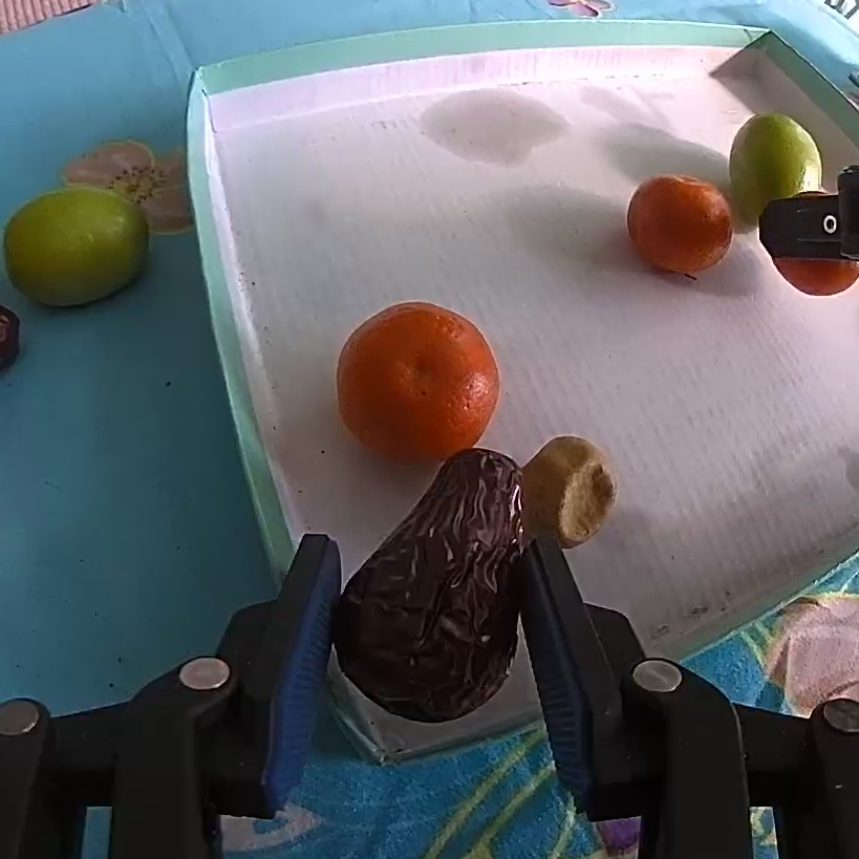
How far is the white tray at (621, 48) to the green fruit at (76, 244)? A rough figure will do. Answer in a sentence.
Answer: In the real scene, the white tray at (621, 48) and the green fruit at (76, 244) are separated by 10 inches, point to point.
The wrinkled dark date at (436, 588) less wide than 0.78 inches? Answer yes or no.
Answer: no
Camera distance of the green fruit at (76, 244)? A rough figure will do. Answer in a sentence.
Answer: Measured from the camera, the green fruit at (76, 244) is 7 inches away.
